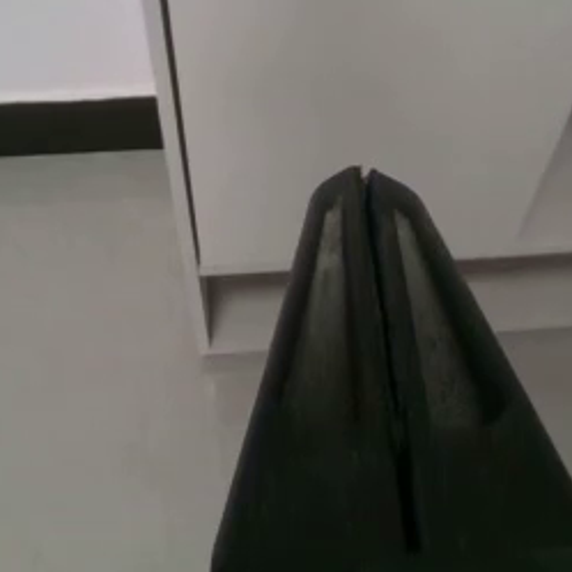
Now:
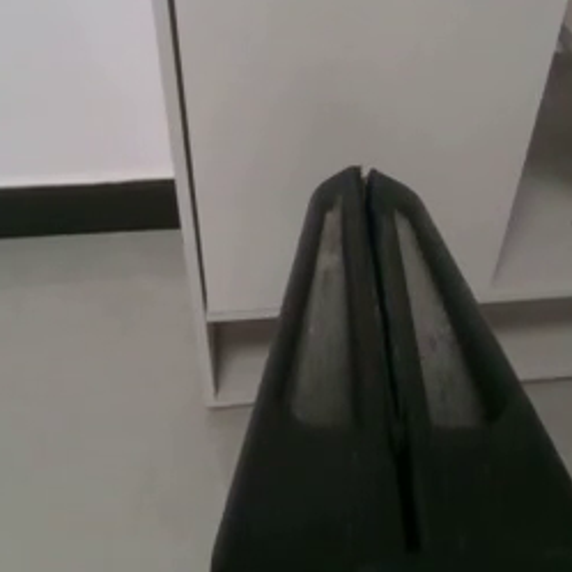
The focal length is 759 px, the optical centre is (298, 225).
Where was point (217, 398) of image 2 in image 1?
[211, 347]
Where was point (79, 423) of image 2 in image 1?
[62, 369]
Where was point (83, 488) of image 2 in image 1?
[69, 439]
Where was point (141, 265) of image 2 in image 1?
[127, 191]
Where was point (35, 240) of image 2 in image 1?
[11, 161]
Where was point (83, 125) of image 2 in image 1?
[59, 36]
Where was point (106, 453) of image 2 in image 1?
[93, 402]
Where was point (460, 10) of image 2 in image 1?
out of view
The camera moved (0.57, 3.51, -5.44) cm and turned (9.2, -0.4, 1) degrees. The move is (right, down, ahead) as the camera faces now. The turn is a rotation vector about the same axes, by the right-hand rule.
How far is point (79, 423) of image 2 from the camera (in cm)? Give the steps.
Match in image 1: (62, 369)
Lens distortion: small
Corrected for the turn = (62, 369) rotated by (-9.2, 0.4, -1) degrees = (61, 504)
Parallax in y = 504 - 423 = 81 px
Pixels from centre = 504 - 225 = 279 px
Depth = (focal length * move down - pixels from centre * move ahead) / parallax = (759 * 3.51 - 279 * (-5.44)) / 81 = (2664.09 - (-1517.76)) / 81 = 4181.85 / 81 = 51.6 cm
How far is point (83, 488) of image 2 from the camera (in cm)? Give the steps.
Match in image 1: (69, 439)
Lens distortion: small
Corrected for the turn = (69, 439) rotated by (-9.2, 0.4, -1) degrees = (66, 582)
Parallax in y = 582 - 488 = 94 px
Pixels from centre = 582 - 225 = 357 px
Depth = (focal length * move down - pixels from centre * move ahead) / parallax = (759 * 3.51 - 357 * (-5.44)) / 94 = (2664.09 - (-1942.08)) / 94 = 4606.17 / 94 = 49.0 cm
